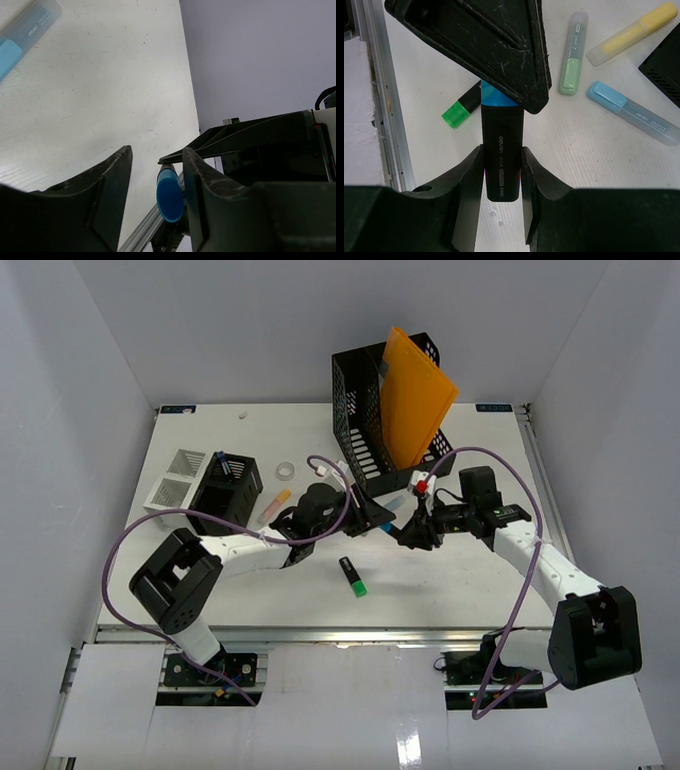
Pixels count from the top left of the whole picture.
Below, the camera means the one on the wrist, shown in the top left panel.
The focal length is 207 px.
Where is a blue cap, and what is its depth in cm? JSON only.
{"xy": [170, 199], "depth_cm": 12.8}
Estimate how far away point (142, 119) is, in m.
0.373
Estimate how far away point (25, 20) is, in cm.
19.3
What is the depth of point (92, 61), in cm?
27.7
